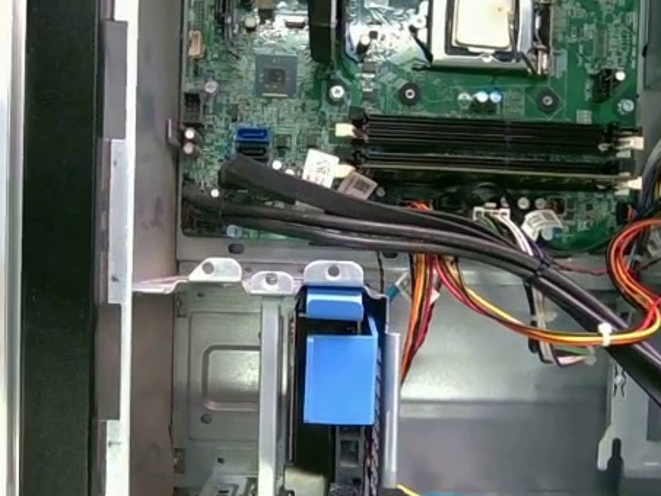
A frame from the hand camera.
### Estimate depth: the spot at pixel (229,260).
It's roughly 16.6 cm from the lens.

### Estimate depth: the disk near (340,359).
It's roughly 16.6 cm from the lens.

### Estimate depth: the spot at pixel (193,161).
It's roughly 30.6 cm from the lens.

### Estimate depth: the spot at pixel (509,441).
It's roughly 32.3 cm from the lens.

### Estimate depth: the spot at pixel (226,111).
It's roughly 30.7 cm from the lens.

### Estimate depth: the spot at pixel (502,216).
It's roughly 28.6 cm from the lens.

